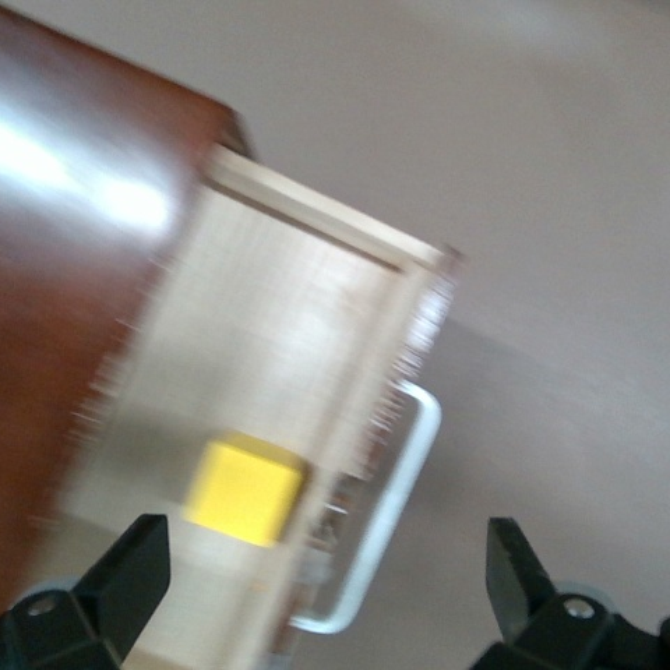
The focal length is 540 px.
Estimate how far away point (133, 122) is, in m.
0.27
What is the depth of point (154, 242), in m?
0.27
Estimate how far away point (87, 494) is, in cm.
34.6
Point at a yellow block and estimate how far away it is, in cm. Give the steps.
Pixel: (247, 485)
Opposite edges: (229, 533), (263, 440)
Span in the image = sqrt((263 - 229)^2 + (533 - 440)^2) = 99 px
Real span ≈ 5.9 cm
Distance = focal length * real span / span in the image = 540 * 5.9 / 99 = 32.2 cm
